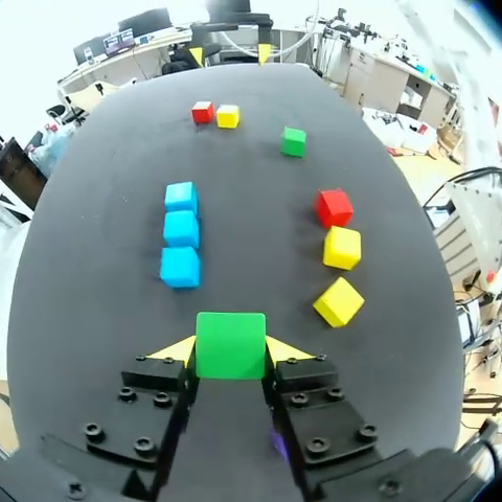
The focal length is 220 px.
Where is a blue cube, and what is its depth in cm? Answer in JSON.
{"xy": [181, 264], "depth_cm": 19.6}
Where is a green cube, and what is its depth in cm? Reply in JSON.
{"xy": [230, 349], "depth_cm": 9.1}
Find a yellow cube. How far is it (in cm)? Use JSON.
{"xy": [341, 302], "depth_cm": 17.1}
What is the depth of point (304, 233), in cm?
23.5
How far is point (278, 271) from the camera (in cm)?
22.0
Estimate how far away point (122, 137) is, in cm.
35.7
